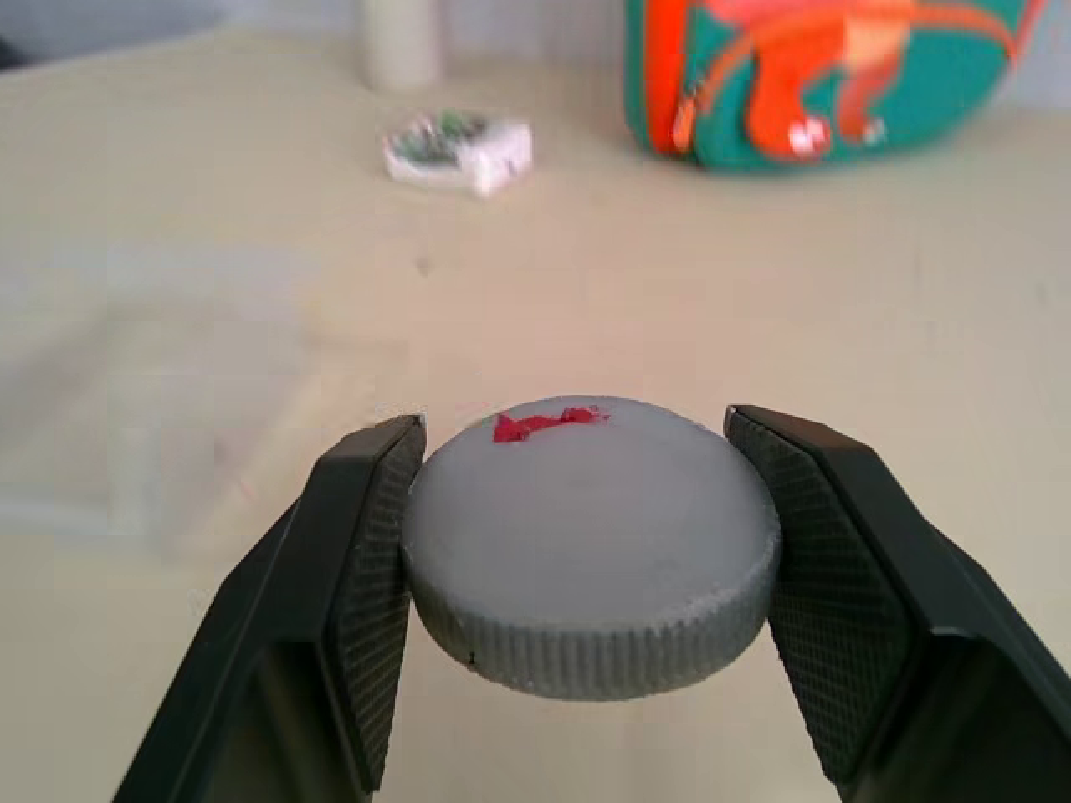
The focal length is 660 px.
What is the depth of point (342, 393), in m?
0.24
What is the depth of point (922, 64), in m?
0.36
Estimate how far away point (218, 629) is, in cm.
6.1
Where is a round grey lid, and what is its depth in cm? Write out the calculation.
Position in the image: (591, 541)
Edge pixels: (404, 548), (780, 548)
Apparent size = 780 − 404 = 376 px
Physical size ≈ 4.4 cm
Distance = focal length × physical size ÷ apparent size = 660 × 4.4 ÷ 376 = 7.7 cm
